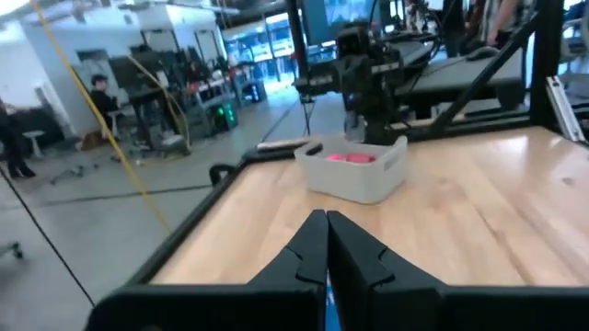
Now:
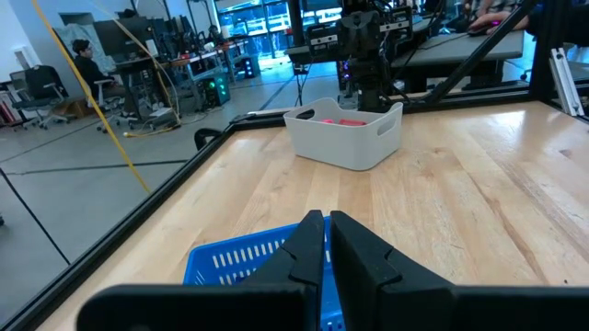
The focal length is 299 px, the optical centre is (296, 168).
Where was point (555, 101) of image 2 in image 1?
[556, 126]
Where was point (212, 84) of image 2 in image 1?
[220, 110]
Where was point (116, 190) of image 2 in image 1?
[130, 219]
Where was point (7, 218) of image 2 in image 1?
[26, 250]
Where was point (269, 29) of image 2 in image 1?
[273, 54]
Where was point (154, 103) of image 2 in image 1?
[164, 131]
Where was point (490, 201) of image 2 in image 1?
[495, 233]
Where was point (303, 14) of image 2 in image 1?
[307, 48]
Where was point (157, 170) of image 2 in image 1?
[170, 197]
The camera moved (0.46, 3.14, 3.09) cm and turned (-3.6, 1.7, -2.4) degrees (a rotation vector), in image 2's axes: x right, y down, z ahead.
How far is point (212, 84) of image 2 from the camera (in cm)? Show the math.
Same point in image 1: (220, 110)
Lens distortion: small
With the camera's turn undone = (220, 110) rotated by (3.6, -1.7, 2.4) degrees = (212, 86)
Disparity in y = 86 - 84 = 2 px, too small to triangulate
Depth by eye ≈ 422.4 cm
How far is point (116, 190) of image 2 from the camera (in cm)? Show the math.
Same point in image 1: (130, 219)
Lens distortion: small
With the camera's turn undone = (130, 219) rotated by (3.6, -1.7, 2.4) degrees = (118, 193)
Disparity in y = 193 - 190 = 3 px, too small to triangulate
Depth by eye ≈ 255.8 cm
